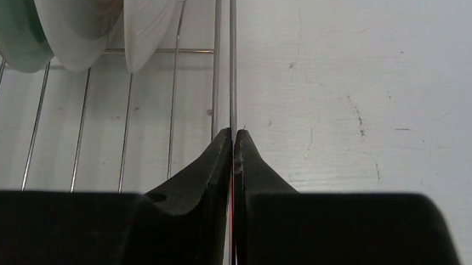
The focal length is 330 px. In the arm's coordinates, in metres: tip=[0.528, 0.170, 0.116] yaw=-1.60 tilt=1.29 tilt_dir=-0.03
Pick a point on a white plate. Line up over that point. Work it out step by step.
White plate: at (144, 7)
Where the gripper would land: (237, 176)
Offset right in the picture ~ -0.041 m
Offset up in the picture ~ 0.053 m
Picture right, in the arm's axes = (cos(yaw), sin(yaw)) = (cos(-1.60), sin(-1.60)) = (-0.029, -1.000)
Picture up, in the arm's axes = (-sin(yaw), cos(yaw)) = (1.000, -0.029)
Move = offset right * picture right + offset up * picture up = -0.041 * (-0.029, -1.000) + 0.053 * (1.000, -0.029) = (0.054, 0.039) m
New position = tip + move = (0.528, 0.170) + (0.054, 0.039) = (0.582, 0.209) m
Length of the move = sqrt(0.054**2 + 0.039**2) = 0.067 m
Lined up before moving (within 0.02 m)? 0.067 >= 0.02, so no
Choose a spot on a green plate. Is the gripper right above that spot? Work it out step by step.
Green plate: at (4, 17)
Where the gripper would land: (237, 176)
Offset right in the picture ~ -0.103 m
Offset up in the picture ~ 0.048 m
Picture right, in the arm's axes = (cos(yaw), sin(yaw)) = (cos(-1.60), sin(-1.60)) = (-0.029, -1.000)
Picture up, in the arm's axes = (-sin(yaw), cos(yaw)) = (1.000, -0.029)
Move = offset right * picture right + offset up * picture up = -0.103 * (-0.029, -1.000) + 0.048 * (1.000, -0.029) = (0.051, 0.102) m
New position = tip + move = (0.528, 0.170) + (0.051, 0.102) = (0.579, 0.272) m
Length of the move = sqrt(0.051**2 + 0.102**2) = 0.114 m
Lined up (within 0.02 m)? 0.114 >= 0.02, so no
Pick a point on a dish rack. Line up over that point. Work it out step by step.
Dish rack: at (63, 130)
Where the gripper would land: (237, 176)
Offset right in the picture ~ -0.128 m
Offset up in the picture ~ 0.030 m
Picture right, in the arm's axes = (cos(yaw), sin(yaw)) = (cos(-1.60), sin(-1.60)) = (-0.029, -1.000)
Picture up, in the arm's axes = (-sin(yaw), cos(yaw)) = (1.000, -0.029)
Move = offset right * picture right + offset up * picture up = -0.128 * (-0.029, -1.000) + 0.030 * (1.000, -0.029) = (0.034, 0.127) m
New position = tip + move = (0.528, 0.170) + (0.034, 0.127) = (0.562, 0.297) m
Length of the move = sqrt(0.034**2 + 0.127**2) = 0.131 m
Lined up before moving (within 0.02 m)? 0.131 >= 0.02, so no
